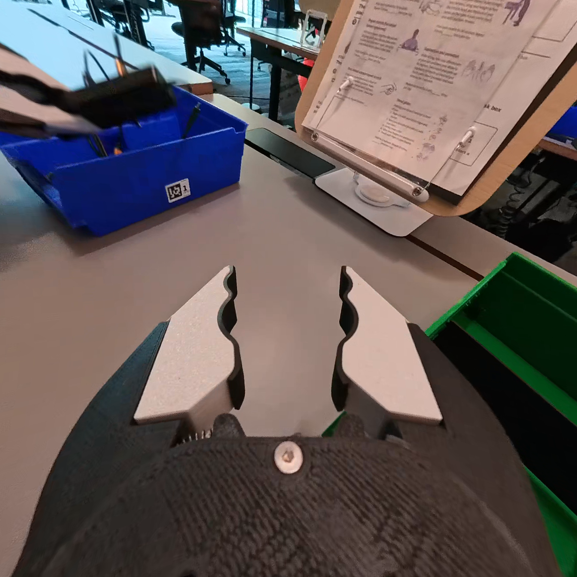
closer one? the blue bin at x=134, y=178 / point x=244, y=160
the blue bin at x=134, y=178

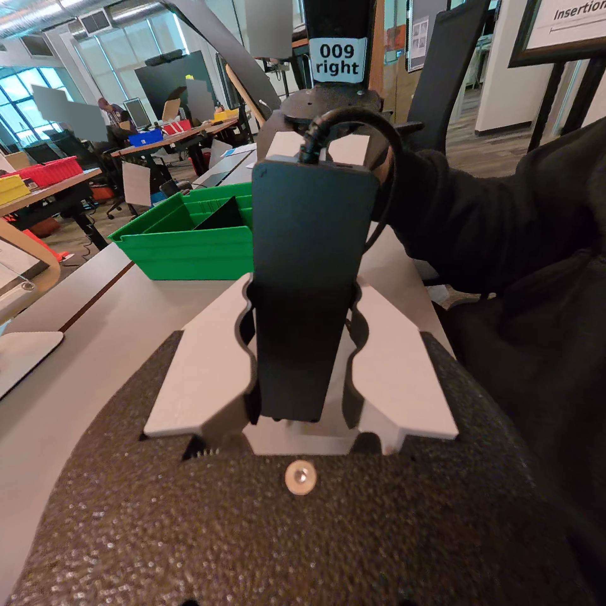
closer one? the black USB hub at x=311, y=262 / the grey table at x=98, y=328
the black USB hub

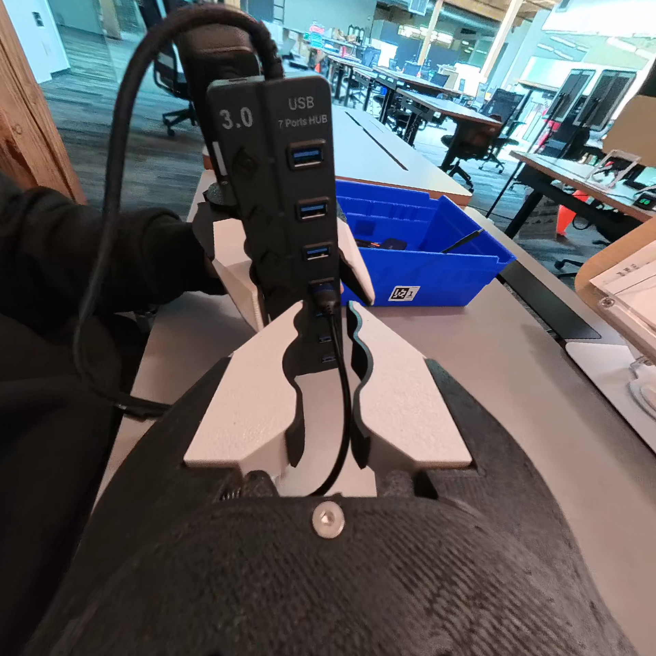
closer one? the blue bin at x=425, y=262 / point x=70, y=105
the blue bin at x=425, y=262

